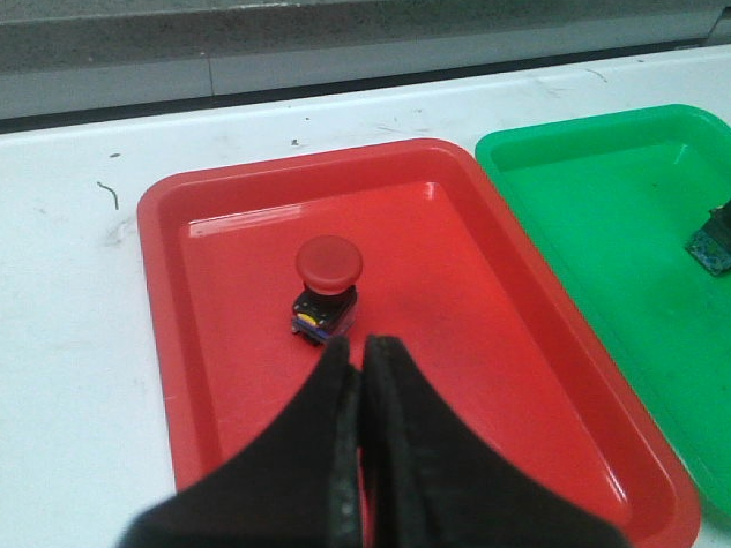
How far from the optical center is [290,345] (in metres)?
0.368

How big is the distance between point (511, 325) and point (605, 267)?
10.5 cm

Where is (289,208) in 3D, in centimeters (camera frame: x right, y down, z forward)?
(-6.0, -5.2, 44.3)

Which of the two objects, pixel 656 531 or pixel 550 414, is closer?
pixel 656 531

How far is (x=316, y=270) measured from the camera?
12.45 inches

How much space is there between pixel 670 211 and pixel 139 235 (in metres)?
0.427

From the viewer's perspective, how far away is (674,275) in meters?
0.442

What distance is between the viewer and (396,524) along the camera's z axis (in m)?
0.072

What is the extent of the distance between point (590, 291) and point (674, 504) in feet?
0.531

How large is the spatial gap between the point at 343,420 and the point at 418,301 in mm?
313

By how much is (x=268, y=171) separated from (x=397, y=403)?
1.174 ft

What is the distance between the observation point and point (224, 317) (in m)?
0.376

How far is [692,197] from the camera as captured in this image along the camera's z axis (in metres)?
0.500

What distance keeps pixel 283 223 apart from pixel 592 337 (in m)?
0.232

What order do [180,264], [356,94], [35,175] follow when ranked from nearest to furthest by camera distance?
[180,264] → [35,175] → [356,94]

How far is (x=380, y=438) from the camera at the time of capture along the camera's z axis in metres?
0.091

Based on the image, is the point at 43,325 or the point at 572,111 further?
the point at 572,111

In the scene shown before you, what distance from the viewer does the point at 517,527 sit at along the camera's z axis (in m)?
0.060

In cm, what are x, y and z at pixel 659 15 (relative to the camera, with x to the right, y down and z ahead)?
(32.5, -28.5, 61.7)

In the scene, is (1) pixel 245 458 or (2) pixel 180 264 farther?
(2) pixel 180 264

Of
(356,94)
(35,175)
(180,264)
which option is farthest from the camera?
(356,94)

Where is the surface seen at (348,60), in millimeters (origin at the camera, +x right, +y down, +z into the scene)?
(-16, -200, 524)

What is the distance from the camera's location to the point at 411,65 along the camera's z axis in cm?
55.8
